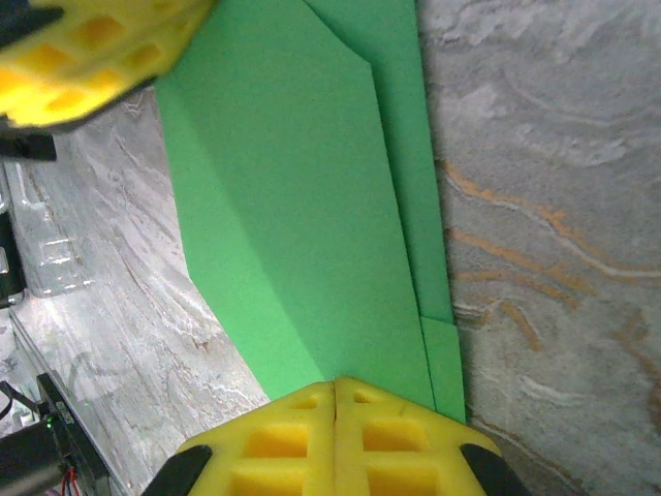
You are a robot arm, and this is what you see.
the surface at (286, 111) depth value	9 cm
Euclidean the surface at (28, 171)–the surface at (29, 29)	28 cm
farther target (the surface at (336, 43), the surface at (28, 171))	the surface at (28, 171)
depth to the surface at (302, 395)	8 cm
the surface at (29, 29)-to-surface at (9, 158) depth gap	5 cm
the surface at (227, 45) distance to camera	9 cm
